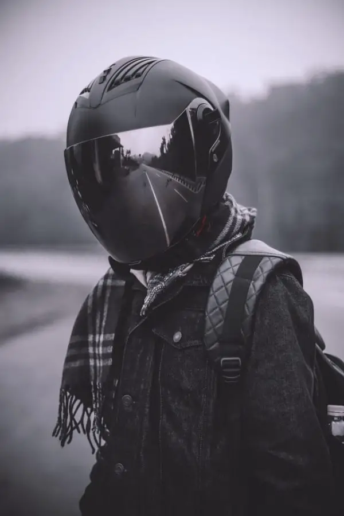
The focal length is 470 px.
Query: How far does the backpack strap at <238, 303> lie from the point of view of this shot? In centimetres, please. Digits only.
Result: 55.6
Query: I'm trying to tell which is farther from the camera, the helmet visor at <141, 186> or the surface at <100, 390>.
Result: surface at <100, 390>
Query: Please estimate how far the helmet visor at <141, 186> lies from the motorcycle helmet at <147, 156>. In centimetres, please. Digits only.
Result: 3.7
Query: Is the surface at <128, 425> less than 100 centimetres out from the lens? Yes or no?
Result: yes
